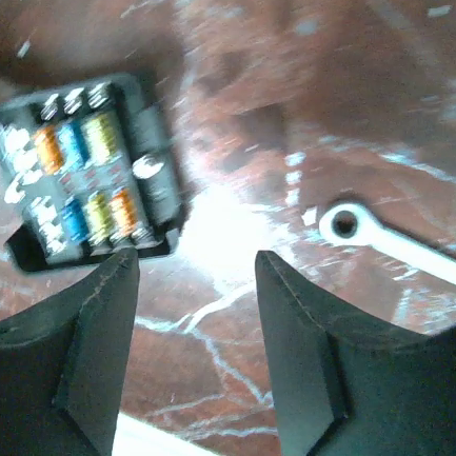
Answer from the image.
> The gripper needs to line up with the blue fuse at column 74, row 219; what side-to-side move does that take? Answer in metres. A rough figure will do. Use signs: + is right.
-0.05
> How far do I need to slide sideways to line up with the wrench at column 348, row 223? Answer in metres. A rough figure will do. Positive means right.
0.08
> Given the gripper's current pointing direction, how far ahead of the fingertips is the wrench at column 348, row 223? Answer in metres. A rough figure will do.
0.04
